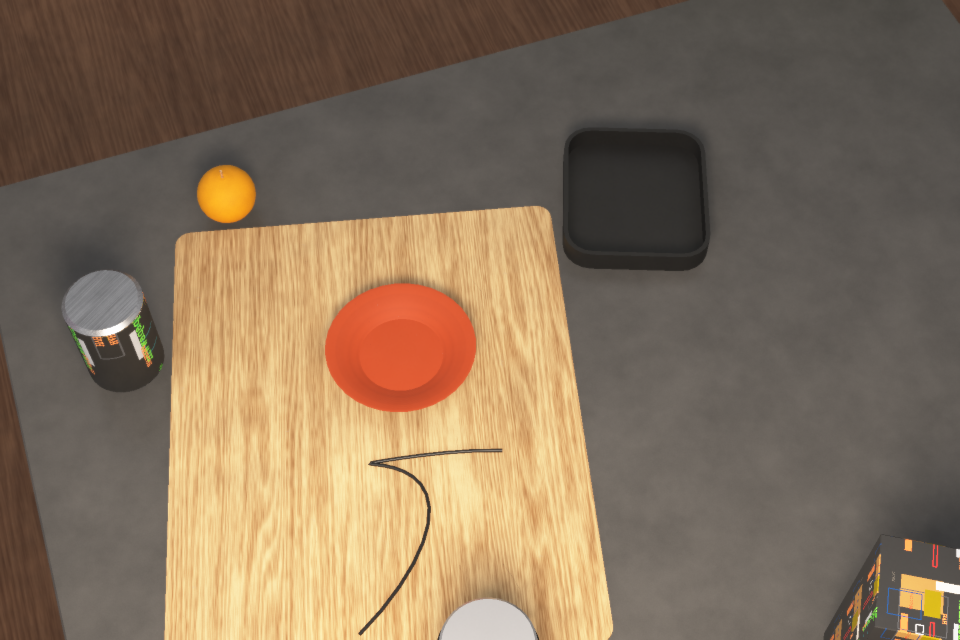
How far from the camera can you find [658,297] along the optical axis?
55.86 inches

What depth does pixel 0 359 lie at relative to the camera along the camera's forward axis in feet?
7.929

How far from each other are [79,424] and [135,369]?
78mm

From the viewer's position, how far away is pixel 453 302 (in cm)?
139.0

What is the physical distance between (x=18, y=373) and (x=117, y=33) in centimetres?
160.8

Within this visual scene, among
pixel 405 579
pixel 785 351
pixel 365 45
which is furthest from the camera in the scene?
pixel 365 45

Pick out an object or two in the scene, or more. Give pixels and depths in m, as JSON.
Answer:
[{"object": "plate", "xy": [400, 347], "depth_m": 1.380}]

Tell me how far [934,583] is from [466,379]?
1.640 ft

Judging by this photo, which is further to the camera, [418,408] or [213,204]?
[213,204]

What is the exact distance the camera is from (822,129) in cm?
153.6

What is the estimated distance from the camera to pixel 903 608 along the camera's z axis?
1.019m

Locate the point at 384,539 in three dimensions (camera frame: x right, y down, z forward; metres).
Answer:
(-0.086, 0.199, 1.275)

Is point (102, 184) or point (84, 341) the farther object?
point (102, 184)

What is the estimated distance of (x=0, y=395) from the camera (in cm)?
237.8

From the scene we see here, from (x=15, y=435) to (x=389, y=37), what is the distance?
1073 millimetres

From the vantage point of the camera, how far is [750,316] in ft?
4.613

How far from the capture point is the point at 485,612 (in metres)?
1.082

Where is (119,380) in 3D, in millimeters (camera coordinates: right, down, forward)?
(-342, 57, 1337)
